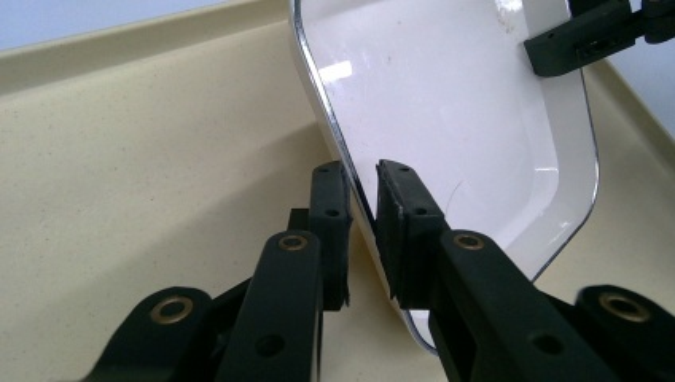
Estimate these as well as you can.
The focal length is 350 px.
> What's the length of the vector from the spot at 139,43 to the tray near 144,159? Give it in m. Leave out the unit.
0.048
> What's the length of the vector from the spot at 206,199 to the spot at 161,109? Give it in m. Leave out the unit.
0.041
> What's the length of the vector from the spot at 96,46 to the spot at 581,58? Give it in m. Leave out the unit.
0.207
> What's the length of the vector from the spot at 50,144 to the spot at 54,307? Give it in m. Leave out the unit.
0.055
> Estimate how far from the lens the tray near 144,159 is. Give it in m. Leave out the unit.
0.127
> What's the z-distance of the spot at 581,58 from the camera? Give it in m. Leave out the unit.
0.161
